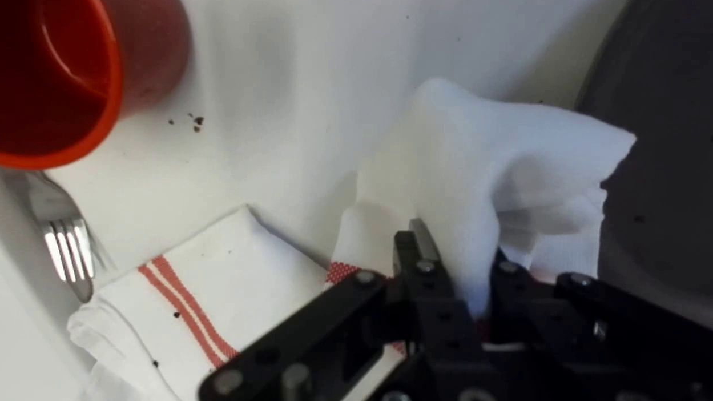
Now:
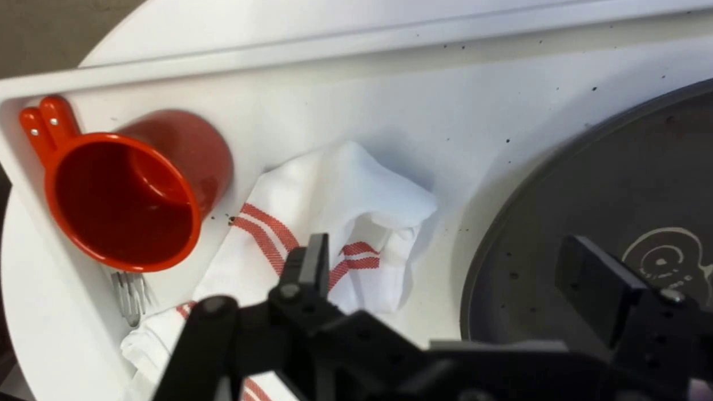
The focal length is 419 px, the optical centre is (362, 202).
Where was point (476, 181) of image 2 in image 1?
[553, 20]
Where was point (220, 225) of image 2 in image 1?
[183, 132]
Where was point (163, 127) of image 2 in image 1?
out of view
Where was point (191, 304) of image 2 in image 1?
[159, 263]
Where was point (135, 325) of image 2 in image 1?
[88, 298]
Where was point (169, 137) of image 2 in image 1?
out of view
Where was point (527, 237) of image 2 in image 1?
[629, 106]
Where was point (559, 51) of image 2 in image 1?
out of view
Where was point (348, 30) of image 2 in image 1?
out of view
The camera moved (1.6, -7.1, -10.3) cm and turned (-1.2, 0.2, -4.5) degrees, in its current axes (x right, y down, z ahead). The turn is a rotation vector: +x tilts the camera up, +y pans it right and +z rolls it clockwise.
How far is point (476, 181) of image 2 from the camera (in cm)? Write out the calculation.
Match in image 1: (553, 20)
Lens distortion: small
Without the rotation = (553, 20) rotated by (1.2, -0.2, 4.5) degrees = (567, 25)
Parallax in y = 25 − 181 = -156 px
Pixels from centre = 25 − 202 = -177 px
Depth = (focal length × move down − pixels from centre × move ahead) / parallax = (419 × (-7.1) − (-177) × (-10.3)) / (-156) = (-2974.9 − 1823.1) / (-156) = -4798 / (-156) = 30.8 cm
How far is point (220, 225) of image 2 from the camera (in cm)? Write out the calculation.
Match in image 1: (183, 132)
Lens distortion: small
Without the rotation = (183, 132) rotated by (1.2, -0.2, 4.5) degrees = (187, 109)
Parallax in y = 109 − 225 = -116 px
Pixels from centre = 109 − 202 = -93 px
Depth = (focal length × move down − pixels from centre × move ahead) / parallax = (419 × (-7.1) − (-93) × (-10.3)) / (-116) = (-2974.9 − 957.9) / (-116) = -3932.8 / (-116) = 33.9 cm
